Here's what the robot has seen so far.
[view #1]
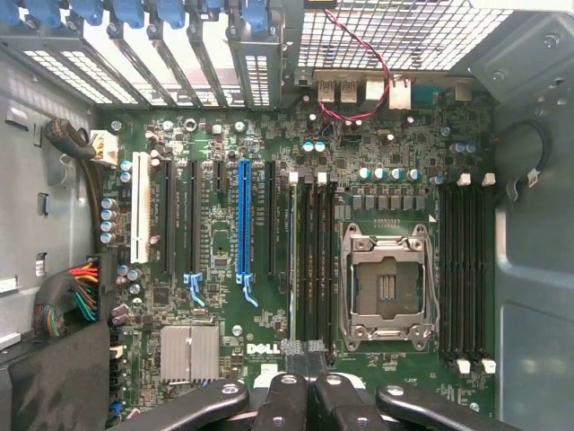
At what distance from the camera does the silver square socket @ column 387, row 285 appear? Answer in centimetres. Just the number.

29.1

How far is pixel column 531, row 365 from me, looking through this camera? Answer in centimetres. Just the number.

25.6

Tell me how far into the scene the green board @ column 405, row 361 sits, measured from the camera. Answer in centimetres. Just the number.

29.3

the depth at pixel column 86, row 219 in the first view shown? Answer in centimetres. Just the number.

28.0

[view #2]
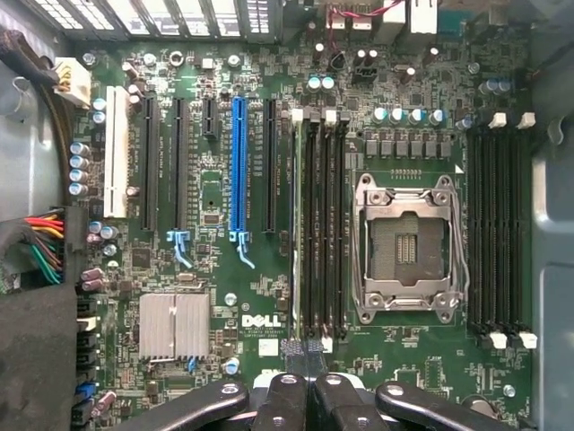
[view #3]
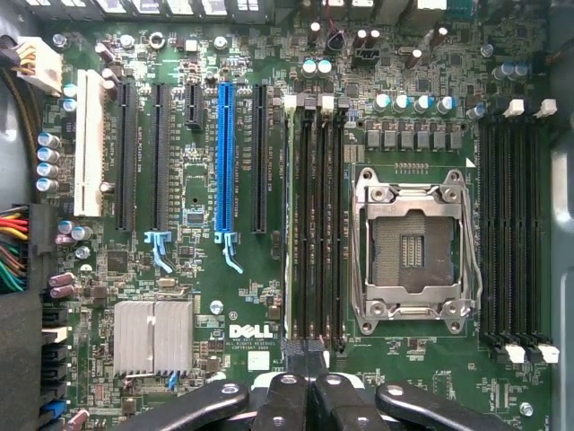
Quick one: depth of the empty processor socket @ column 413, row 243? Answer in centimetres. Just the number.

22.3

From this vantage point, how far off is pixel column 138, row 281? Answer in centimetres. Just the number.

22.1

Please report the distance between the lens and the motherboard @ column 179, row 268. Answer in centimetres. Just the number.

22.1

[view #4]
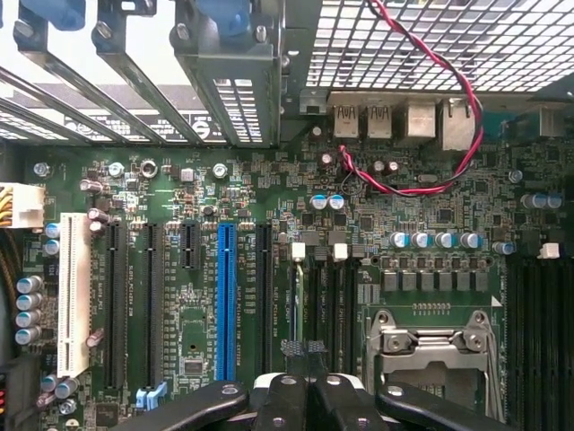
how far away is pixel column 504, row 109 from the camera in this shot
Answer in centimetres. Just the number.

18.9

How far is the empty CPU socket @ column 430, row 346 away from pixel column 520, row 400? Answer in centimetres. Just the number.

6.4

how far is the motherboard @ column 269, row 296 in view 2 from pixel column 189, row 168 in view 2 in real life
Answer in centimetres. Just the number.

10.6

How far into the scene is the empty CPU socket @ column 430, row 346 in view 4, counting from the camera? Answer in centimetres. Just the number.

19.7

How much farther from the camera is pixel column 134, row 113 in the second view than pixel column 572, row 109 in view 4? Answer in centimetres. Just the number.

6.1

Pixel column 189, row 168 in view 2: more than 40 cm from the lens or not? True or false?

False

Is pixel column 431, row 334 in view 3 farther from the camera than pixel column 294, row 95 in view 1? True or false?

False

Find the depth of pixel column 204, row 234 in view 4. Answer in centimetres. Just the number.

20.3

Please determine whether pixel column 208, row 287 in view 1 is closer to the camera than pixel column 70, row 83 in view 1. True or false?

False

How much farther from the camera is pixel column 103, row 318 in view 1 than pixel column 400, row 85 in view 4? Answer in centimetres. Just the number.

10.1

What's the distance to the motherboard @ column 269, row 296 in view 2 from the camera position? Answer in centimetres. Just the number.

24.7

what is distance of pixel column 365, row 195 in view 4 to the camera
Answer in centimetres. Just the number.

20.5

